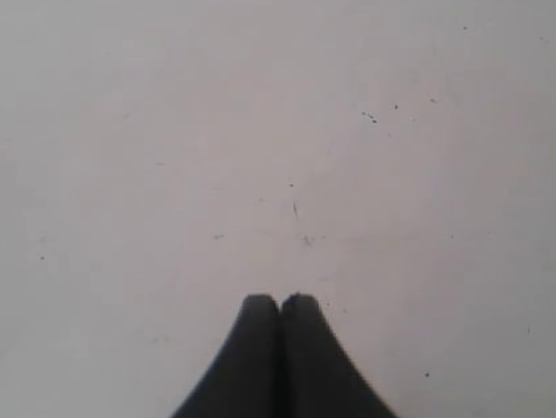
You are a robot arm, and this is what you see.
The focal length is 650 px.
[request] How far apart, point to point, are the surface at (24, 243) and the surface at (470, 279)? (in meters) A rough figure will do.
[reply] ~0.18 meters.
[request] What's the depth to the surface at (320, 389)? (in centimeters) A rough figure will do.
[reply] ~9 centimeters.
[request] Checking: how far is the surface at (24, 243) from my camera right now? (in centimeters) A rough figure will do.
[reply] ~26 centimeters.
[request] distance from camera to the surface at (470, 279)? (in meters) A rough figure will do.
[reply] ~0.28 meters.
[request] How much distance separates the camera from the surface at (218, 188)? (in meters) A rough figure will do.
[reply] ~0.29 meters.
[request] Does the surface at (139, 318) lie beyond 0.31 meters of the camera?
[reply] No.
